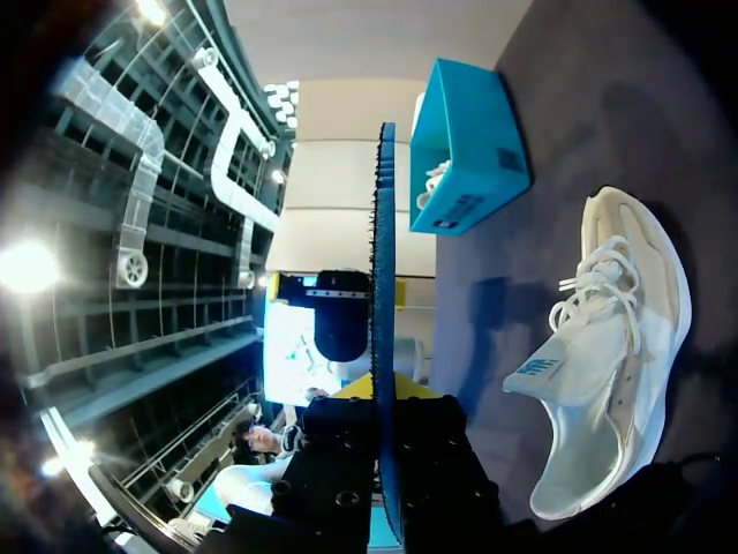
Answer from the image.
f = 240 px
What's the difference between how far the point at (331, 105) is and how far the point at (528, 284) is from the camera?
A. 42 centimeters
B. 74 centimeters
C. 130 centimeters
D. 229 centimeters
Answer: C
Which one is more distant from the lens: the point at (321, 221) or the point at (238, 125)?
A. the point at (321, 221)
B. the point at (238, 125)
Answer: B
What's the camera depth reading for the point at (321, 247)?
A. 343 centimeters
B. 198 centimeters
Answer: B
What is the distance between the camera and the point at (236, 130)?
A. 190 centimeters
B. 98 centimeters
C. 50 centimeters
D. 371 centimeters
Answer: D
